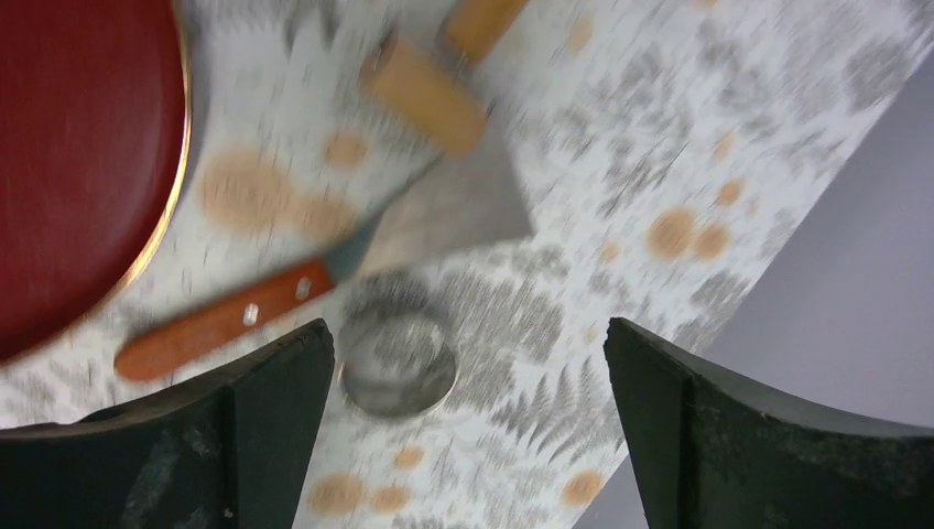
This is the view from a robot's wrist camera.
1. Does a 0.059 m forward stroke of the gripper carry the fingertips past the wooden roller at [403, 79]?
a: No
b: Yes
a
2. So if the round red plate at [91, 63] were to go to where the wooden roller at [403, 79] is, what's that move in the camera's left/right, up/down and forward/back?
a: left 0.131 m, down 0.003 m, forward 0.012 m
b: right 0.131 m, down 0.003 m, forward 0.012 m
b
